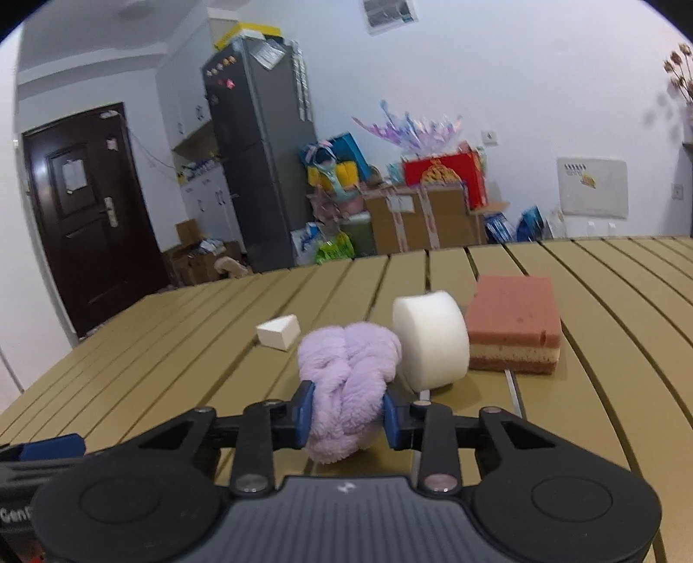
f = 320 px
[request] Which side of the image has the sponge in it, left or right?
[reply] right
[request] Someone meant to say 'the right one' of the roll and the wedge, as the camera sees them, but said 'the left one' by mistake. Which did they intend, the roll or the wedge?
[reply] the roll
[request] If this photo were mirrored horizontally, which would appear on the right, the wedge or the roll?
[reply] the wedge
